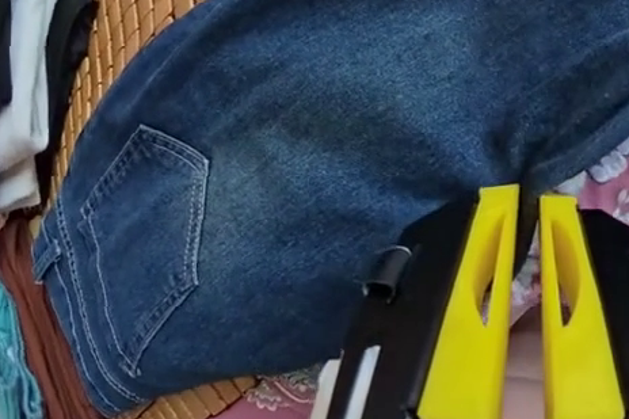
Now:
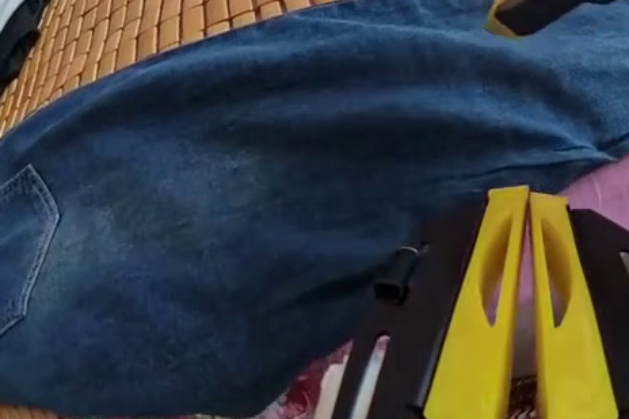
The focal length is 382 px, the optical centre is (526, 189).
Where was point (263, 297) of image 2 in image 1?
hidden
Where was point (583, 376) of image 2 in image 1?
moved
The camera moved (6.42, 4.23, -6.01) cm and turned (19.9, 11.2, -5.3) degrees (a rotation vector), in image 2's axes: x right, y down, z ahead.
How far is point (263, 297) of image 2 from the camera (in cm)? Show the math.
In image 1: hidden, so can't triangulate
Depth ≈ 15.3 cm
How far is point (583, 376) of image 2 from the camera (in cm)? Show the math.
In image 1: it moved, so can't triangulate
Depth ≈ 6.8 cm
